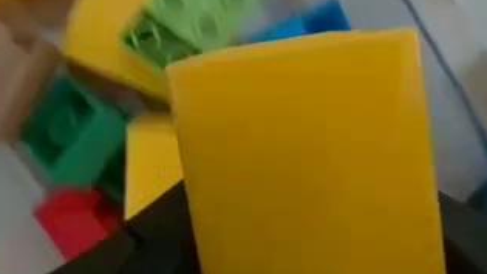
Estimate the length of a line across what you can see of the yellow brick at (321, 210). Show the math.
True span ≈ 3.3 cm
Endpoints: (194, 227), (438, 195)
Span in the image = sqrt((438 - 194)^2 + (227 - 195)^2) = 246 px
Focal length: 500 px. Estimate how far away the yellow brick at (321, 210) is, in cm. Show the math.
Distance from the camera = focal length * true span / span in the image = 500 * 3.3 / 246 = 6.7 cm
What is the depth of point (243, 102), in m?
0.065
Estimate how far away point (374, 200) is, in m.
0.067
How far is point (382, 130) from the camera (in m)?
0.066
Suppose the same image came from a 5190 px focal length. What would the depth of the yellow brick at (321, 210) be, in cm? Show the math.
Distance from the camera = focal length * true span / span in the image = 5190 * 3.3 / 246 = 69.6 cm
